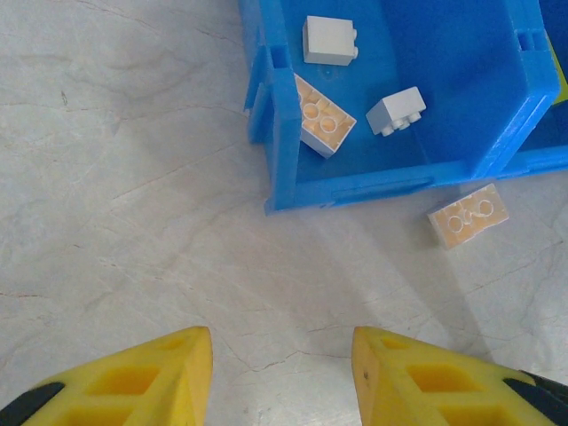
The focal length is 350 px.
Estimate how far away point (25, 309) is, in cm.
22.9
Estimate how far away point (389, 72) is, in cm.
30.0
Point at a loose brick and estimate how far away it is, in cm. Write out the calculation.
Location: (468, 216)
Edge pixels: (460, 199), (477, 233)
Span in pixels = sqrt((477 - 460)^2 + (233 - 199)^2) = 38 px
Real span ≈ 3.1 cm
Depth = focal length * real span / span in pixels = 350 * 3.1 / 38 = 28.6 cm
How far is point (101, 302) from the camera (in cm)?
23.8
